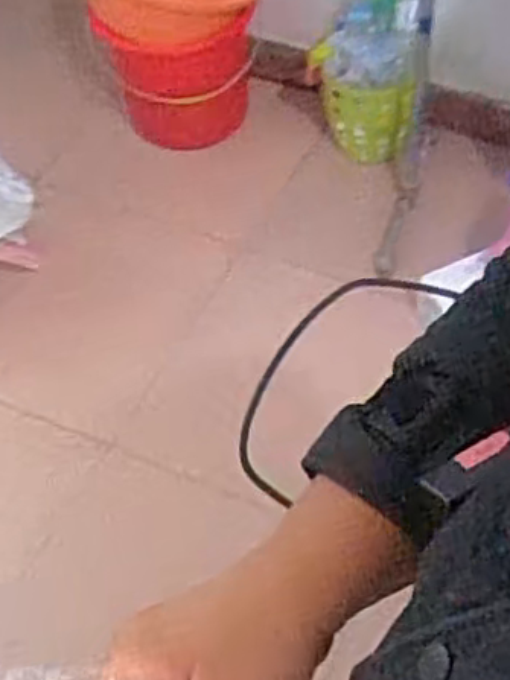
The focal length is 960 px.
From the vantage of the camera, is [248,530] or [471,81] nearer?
[248,530]

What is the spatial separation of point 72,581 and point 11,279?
62.9cm

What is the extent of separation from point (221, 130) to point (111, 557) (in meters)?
1.032

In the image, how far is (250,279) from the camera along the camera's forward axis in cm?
204.0

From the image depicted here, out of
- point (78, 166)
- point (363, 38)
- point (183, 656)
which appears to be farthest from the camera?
point (78, 166)

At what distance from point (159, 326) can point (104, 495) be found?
438mm

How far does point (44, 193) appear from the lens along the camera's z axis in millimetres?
2020

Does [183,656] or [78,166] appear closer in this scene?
[183,656]

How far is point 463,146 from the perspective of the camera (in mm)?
2094

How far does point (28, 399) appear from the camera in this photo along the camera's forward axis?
6.060ft

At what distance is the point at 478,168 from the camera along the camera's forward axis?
2.104 m

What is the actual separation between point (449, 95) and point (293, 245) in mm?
467

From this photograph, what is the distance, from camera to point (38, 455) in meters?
1.833

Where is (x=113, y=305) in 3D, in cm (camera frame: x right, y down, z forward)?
(-28.3, -7.2, 196.8)

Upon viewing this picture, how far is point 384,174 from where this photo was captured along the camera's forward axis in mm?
2075

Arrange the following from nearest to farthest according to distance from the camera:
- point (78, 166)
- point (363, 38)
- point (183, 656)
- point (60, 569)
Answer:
point (183, 656), point (60, 569), point (363, 38), point (78, 166)

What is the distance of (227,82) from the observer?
2152mm

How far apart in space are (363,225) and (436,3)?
0.558 m

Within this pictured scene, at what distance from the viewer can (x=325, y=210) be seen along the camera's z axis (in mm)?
2062

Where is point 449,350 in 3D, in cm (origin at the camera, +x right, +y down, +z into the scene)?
(9.1, 0.5, 44.1)

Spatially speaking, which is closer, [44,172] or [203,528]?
[203,528]

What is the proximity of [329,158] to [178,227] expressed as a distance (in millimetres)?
351

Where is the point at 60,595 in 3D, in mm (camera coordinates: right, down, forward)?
(-320, 423, 1649)
